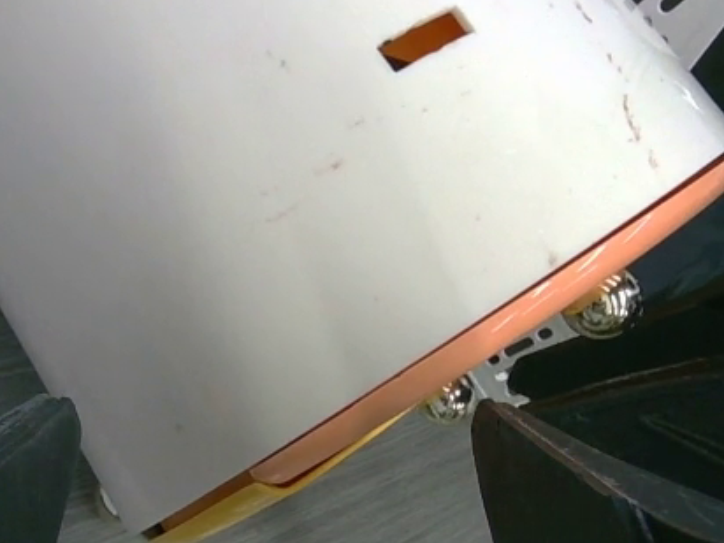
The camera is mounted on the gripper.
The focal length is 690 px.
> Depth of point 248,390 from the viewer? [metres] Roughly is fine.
It's 0.15 metres away.
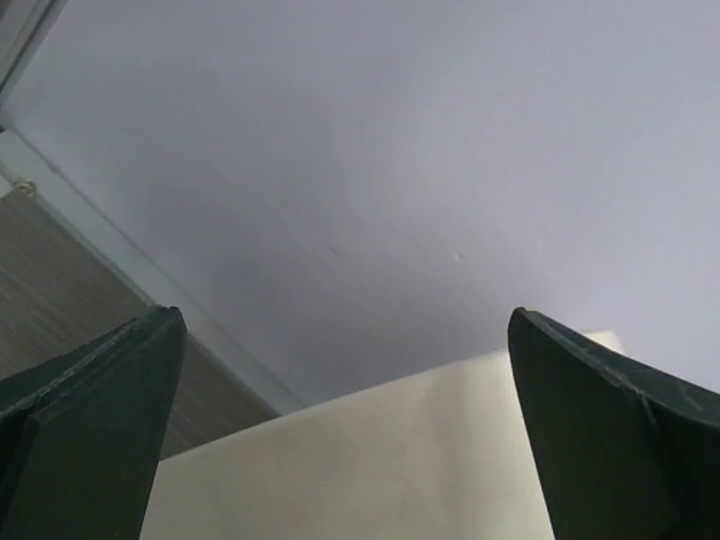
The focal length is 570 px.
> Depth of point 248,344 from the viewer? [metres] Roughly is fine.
It's 0.41 metres away.
